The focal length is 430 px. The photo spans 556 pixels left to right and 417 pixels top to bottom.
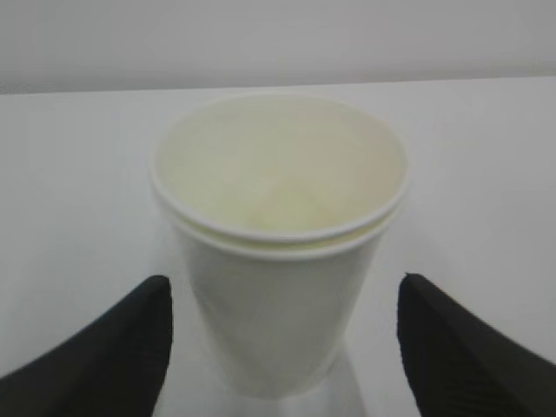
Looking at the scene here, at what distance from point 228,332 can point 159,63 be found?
28.7cm

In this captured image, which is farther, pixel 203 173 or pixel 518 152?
pixel 518 152

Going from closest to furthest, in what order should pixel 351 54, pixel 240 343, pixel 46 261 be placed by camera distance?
pixel 240 343
pixel 46 261
pixel 351 54

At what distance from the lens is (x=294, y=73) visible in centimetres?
38.3

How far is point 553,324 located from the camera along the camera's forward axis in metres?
0.177

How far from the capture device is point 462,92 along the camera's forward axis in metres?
0.359

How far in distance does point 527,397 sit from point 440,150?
240 mm

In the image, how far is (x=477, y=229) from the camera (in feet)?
0.733

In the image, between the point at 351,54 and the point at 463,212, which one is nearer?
the point at 463,212

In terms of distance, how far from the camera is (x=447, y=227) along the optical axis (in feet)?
0.734

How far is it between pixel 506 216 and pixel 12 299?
0.791ft

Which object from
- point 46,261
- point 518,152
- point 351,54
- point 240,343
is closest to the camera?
point 240,343

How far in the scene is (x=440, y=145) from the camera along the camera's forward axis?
290mm

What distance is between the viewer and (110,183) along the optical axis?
0.799 ft

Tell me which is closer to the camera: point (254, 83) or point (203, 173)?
point (203, 173)

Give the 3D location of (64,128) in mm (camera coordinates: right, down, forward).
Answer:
(-144, -45, 290)

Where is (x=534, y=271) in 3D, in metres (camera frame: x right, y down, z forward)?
(0.120, 0.036, 0.201)

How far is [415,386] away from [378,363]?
0.212 ft

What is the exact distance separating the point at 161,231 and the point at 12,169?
0.107 metres

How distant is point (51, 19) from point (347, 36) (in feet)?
0.768

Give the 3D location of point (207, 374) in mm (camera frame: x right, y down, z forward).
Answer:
(-26, 65, 155)

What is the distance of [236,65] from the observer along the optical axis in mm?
370

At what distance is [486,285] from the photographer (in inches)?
7.62
